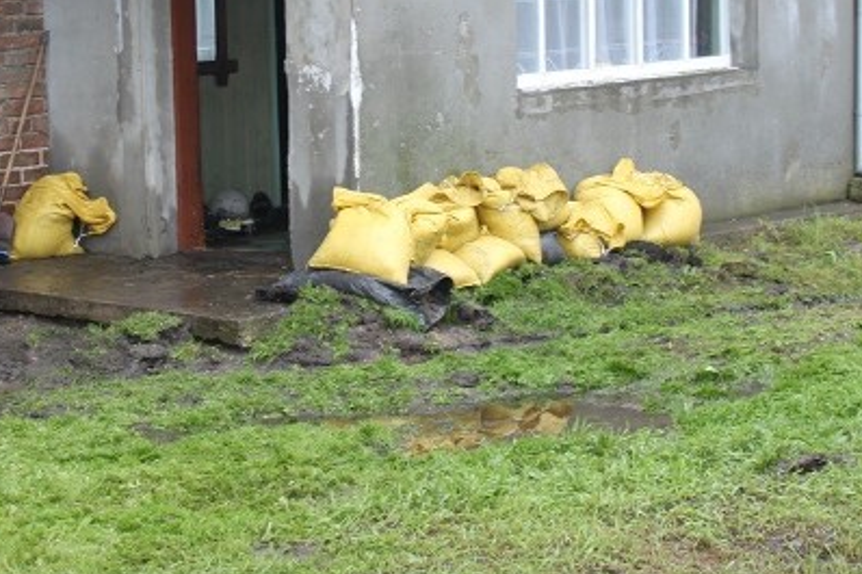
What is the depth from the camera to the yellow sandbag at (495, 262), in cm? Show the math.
Opposite edges: (475, 274), (521, 248)
True span parallel to the image plane ≈ 28.1 cm
Span in the image = √((521 − 475)² + (274 − 248)²) = 53 px
Focal length ≈ 2090 px
Distance from the camera = focal length × true span ÷ span in the image = 2090 × 28.1 ÷ 53 = 1108.1 cm
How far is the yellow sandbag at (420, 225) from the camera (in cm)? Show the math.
Opposite edges: (405, 195), (426, 264)
True span parallel to the image plane ≈ 36.7 cm
Span in the image = √((426 − 405)² + (264 − 195)²) = 72 px
Distance from the camera = focal length × true span ÷ span in the image = 2090 × 36.7 ÷ 72 = 1065.3 cm
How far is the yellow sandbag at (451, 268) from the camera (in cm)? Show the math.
Opposite edges: (428, 253), (479, 285)
True span parallel to the image plane ≈ 31.2 cm
Span in the image = √((479 − 428)² + (285 − 253)²) = 60 px
Distance from the camera = focal length × true span ÷ span in the image = 2090 × 31.2 ÷ 60 = 1086.8 cm
